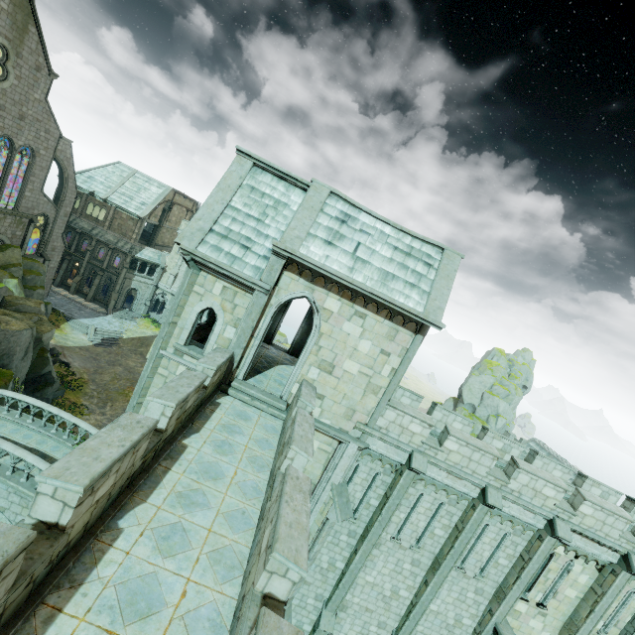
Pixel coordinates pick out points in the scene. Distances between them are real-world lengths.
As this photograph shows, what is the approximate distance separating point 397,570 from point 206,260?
50.4 ft

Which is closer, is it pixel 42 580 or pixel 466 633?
pixel 42 580

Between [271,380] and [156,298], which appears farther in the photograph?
[156,298]

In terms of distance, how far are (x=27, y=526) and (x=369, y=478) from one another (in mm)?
11636

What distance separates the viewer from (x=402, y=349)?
12445 millimetres

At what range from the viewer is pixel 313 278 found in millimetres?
12031

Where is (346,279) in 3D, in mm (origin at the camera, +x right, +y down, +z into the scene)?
(1048, -1368, 11367)

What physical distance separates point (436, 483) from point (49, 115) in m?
46.4

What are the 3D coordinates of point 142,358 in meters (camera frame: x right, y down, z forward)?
(-22.75, 5.35, 41.25)

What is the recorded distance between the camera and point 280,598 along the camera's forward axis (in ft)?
16.1

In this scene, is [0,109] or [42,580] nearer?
[42,580]

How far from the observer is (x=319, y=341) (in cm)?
1242

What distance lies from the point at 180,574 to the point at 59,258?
49405mm

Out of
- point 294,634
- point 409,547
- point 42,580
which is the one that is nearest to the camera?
point 294,634

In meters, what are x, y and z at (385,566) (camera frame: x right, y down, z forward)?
(2.99, 10.92, 13.95)

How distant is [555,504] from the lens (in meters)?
13.2

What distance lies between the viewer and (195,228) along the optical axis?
11828 millimetres

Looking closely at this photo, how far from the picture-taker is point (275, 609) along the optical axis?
16.1 ft

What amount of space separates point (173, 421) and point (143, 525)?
2160 mm

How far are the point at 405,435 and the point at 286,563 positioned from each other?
9146 millimetres

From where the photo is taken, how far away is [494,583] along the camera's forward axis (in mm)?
14078

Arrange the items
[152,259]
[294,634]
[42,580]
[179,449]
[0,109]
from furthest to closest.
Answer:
[152,259]
[0,109]
[179,449]
[42,580]
[294,634]

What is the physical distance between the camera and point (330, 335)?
12.4 m
